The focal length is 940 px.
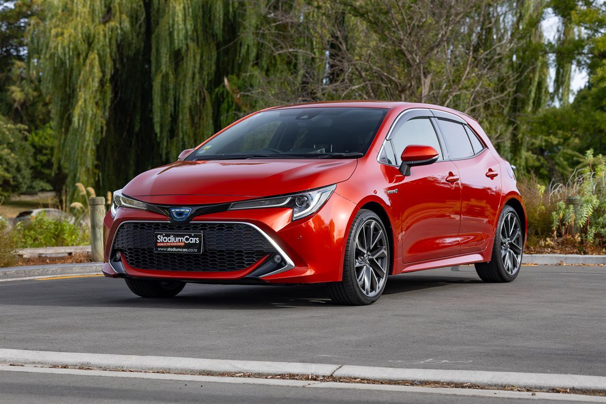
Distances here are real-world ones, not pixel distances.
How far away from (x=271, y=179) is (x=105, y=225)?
5.77ft

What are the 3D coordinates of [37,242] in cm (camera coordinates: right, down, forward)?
(-505, 78, 1786)

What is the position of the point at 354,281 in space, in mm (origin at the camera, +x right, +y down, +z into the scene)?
(432, 663, 7824)

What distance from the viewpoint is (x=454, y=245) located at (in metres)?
9.31

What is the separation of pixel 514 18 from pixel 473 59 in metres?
3.14

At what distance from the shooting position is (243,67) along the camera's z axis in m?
24.8

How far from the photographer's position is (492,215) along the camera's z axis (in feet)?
33.1

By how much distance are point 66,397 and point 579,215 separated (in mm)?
11453

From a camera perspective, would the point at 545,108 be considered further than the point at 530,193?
Yes

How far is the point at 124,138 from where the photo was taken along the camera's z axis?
2584 centimetres

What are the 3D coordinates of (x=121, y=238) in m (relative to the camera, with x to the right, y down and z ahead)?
(-1.55, 0.31, 8.03)

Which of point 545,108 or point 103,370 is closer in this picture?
point 103,370

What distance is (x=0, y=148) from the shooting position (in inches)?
2056

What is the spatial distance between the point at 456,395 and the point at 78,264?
9010mm

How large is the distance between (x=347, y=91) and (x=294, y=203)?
1465 cm

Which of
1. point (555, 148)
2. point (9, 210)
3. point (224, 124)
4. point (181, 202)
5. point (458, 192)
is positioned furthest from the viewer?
point (9, 210)

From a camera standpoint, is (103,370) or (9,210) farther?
(9,210)

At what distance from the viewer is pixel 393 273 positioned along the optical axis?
27.5ft

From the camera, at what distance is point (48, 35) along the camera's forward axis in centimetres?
2462

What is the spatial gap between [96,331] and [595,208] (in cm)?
1023

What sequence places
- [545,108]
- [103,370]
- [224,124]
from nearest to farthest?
[103,370] → [224,124] → [545,108]

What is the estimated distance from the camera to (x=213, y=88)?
25.1 meters

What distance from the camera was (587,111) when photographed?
3188 cm
